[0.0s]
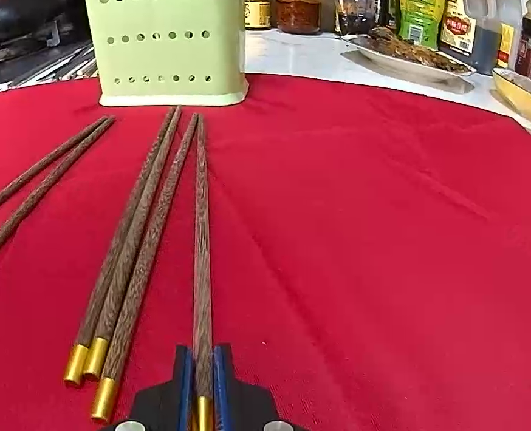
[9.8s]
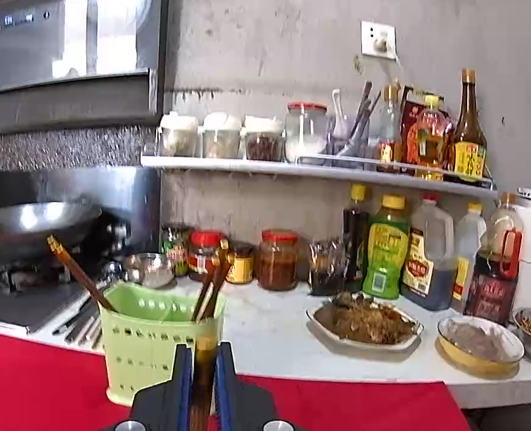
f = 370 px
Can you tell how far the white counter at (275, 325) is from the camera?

The camera depth at the white counter at (275, 325) is 69.2 centimeters.

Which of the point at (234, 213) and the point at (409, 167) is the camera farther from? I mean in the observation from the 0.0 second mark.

Of the point at (234, 213) and the point at (409, 167), the more remote from the camera is the point at (409, 167).

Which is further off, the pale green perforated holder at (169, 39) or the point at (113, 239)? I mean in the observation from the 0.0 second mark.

Of the pair the pale green perforated holder at (169, 39) and the point at (113, 239), the one farther out is the pale green perforated holder at (169, 39).

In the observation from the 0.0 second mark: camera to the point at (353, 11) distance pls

The depth of the point at (353, 11) is 67.6 centimeters.

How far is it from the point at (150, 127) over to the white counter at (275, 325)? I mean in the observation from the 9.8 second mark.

The distance of the point at (150, 127) from the white counter at (275, 325) is about 55.9 centimeters.

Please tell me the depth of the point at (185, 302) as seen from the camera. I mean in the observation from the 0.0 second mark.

Seen from the camera, the point at (185, 302) lies at a depth of 15.1 centimeters.

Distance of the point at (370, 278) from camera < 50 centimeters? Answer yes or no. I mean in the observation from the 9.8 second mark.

no

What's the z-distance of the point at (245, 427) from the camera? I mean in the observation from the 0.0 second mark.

The point at (245, 427) appears at a camera distance of 7.2 centimeters.

